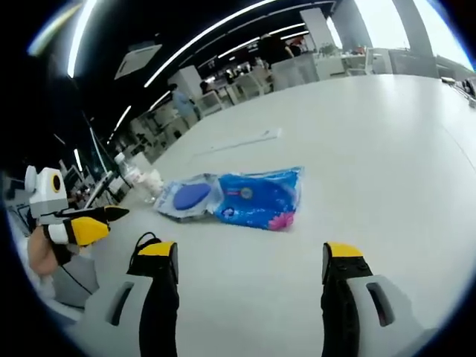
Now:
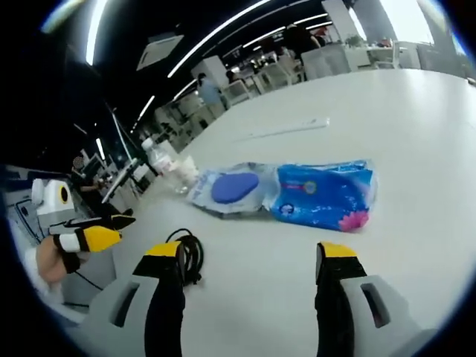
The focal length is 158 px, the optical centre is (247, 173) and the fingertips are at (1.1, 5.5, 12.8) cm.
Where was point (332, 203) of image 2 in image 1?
[265, 206]
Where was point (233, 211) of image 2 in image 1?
[187, 216]
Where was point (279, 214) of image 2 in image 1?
[222, 217]
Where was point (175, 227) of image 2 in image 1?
[143, 232]
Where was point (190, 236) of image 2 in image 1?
[155, 239]
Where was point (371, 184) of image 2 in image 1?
[296, 188]
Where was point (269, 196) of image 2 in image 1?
[213, 202]
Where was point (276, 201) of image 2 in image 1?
[219, 206]
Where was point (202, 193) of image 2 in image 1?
[166, 202]
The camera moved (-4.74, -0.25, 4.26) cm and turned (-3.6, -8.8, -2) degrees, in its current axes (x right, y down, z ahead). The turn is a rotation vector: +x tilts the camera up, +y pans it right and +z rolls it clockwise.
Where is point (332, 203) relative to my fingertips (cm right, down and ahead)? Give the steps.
Same point in image 1: (265, 206)
Lens distortion: too large to triangulate
Estimated depth: about 17.3 cm
Right of the camera: about 10.5 cm
Down from the camera: about 3.7 cm
From the fingertips = (right, down, depth) - fingertips = (10.5, 3.7, 17.3) - (1.1, 5.5, 12.8) = (9.4, -1.8, 4.5) cm
Between the fingers? no
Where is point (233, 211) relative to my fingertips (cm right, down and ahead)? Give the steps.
Same point in image 1: (187, 216)
Lens distortion: too large to triangulate
Estimated depth: about 23.9 cm
Right of the camera: about -2.2 cm
Down from the camera: about 5.9 cm
From the fingertips = (right, down, depth) - fingertips = (-2.2, 5.9, 23.9) - (1.1, 5.5, 12.8) = (-3.3, 0.4, 11.1) cm
Between the fingers? no
